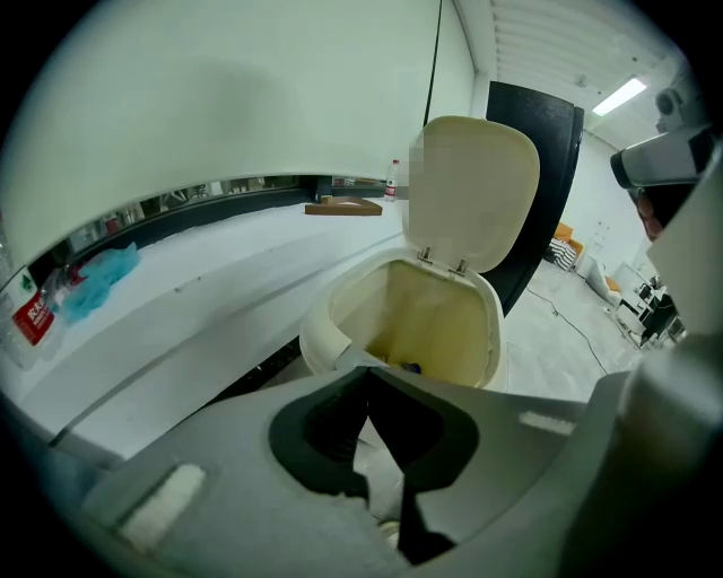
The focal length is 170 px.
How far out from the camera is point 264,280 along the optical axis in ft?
0.966

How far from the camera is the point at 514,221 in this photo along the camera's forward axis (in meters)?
0.199

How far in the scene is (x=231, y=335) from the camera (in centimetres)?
27.3

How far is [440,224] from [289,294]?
33.6cm

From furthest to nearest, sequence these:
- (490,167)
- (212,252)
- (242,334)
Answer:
(242,334)
(212,252)
(490,167)

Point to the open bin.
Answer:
(339, 327)

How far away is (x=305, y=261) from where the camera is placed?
0.364 meters

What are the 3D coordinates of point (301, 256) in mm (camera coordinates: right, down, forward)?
(-133, -64, 347)

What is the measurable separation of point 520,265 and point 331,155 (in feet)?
2.980

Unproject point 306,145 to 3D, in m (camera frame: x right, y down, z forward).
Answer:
(-0.170, -0.426, 0.410)

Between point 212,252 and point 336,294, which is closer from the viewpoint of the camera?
point 336,294

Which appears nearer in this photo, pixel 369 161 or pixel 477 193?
pixel 477 193

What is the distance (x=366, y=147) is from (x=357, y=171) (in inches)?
4.71

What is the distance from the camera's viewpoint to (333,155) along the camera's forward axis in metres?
0.506

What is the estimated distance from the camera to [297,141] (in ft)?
1.256

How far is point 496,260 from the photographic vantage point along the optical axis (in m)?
0.236

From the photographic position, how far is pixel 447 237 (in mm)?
266

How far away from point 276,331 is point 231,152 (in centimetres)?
43.6
